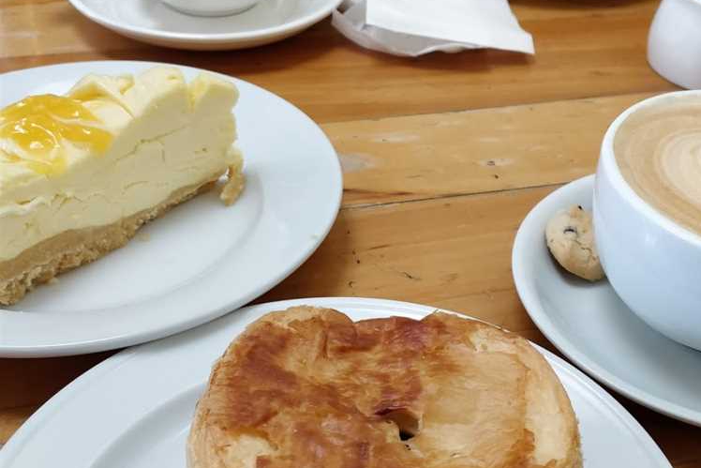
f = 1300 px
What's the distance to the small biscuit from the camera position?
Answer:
0.483 metres
